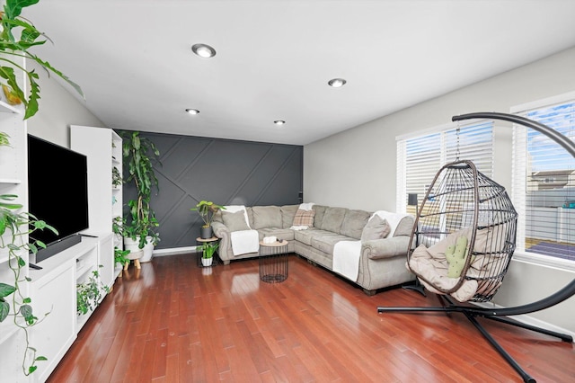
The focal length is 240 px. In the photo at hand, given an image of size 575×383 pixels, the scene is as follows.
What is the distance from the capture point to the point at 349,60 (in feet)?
7.20

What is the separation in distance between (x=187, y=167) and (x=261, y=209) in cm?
180

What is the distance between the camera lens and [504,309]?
2.10 meters

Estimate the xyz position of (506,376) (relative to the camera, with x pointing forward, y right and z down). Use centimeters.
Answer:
(168, 153, 129)

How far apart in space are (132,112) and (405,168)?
4.17m

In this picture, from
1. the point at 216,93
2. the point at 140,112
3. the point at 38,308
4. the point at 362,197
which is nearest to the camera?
the point at 38,308

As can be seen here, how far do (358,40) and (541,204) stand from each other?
231 centimetres

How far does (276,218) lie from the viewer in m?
5.37

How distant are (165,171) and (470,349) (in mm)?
5210

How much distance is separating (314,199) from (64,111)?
14.9 ft

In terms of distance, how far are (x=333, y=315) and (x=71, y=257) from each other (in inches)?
94.9

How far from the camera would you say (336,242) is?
370 cm

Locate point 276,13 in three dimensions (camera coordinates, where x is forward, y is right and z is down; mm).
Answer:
(1613, -75, -1188)

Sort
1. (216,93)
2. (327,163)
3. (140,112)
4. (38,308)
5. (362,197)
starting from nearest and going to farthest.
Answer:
(38,308), (216,93), (140,112), (362,197), (327,163)

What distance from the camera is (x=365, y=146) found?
425 centimetres

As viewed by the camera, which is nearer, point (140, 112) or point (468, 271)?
point (468, 271)

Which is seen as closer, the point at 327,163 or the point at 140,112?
the point at 140,112

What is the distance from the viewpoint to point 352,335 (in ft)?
7.04

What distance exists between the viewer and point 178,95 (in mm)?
2979

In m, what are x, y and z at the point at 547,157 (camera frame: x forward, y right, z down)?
(2.26, 2.44, -0.32)

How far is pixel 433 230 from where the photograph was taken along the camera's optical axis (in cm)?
316

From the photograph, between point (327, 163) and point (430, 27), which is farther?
point (327, 163)

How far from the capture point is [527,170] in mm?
2377
